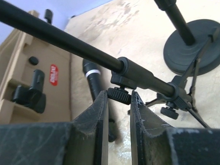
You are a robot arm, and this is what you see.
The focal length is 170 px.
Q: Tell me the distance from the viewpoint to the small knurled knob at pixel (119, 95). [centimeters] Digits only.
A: 13.7
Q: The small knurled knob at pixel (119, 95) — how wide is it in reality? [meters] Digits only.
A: 0.011
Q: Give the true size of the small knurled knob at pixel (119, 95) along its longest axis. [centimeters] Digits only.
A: 2.1
